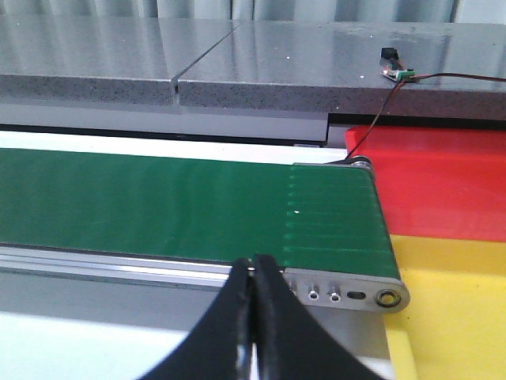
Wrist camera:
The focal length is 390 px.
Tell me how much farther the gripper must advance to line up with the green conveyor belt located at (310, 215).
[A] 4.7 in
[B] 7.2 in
B
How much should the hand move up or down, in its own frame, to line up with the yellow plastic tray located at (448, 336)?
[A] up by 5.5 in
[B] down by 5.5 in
B
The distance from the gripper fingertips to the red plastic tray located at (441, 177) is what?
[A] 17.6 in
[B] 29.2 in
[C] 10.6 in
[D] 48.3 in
A
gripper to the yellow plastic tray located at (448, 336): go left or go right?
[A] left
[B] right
B
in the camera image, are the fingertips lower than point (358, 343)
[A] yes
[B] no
B
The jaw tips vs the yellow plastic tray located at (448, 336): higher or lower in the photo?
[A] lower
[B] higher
B
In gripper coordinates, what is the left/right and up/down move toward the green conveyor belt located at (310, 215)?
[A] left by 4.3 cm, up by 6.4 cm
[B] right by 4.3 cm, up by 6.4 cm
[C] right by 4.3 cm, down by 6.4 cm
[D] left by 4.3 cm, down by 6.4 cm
C
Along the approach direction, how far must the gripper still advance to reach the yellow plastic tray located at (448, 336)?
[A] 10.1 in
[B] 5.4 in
B
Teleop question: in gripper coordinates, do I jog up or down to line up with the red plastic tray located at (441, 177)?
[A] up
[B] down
B
